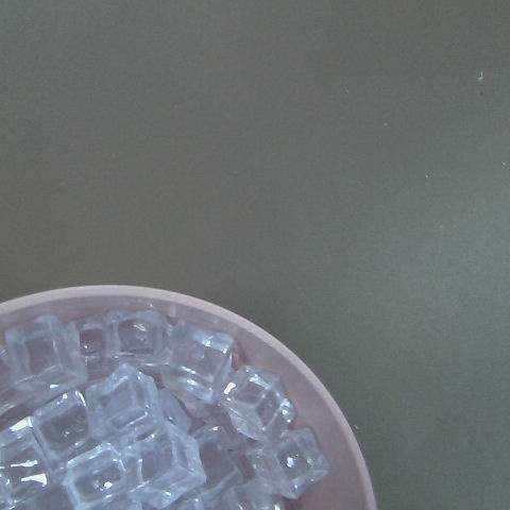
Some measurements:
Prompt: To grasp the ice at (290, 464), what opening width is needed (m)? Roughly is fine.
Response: 0.03

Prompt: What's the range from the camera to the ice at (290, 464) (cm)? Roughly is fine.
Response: 20

